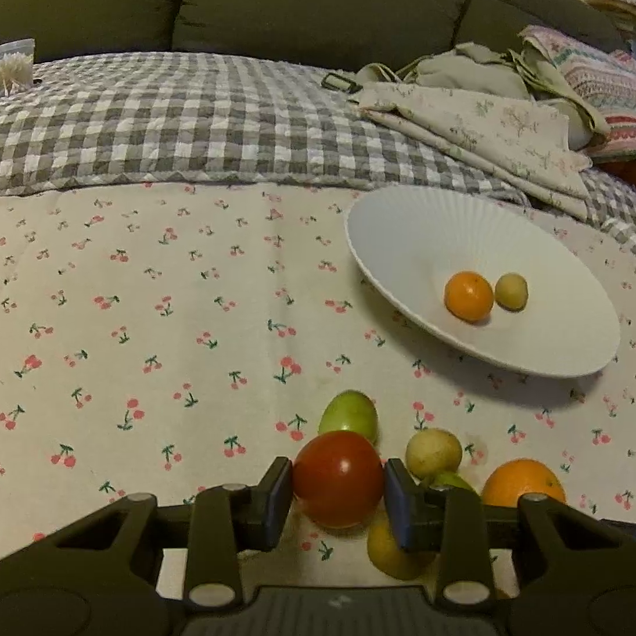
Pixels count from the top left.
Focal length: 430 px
(1) After exchanging the two side halves of this picture, would the left half contain the part of the cherry-print cloth at pixel (78, 349)?
Solution: No.
(2) If you counted objects on each side of the photo's vertical midline, which side's count, right or left, would include the cherry-print cloth at pixel (78, 349)?
Solution: Left.
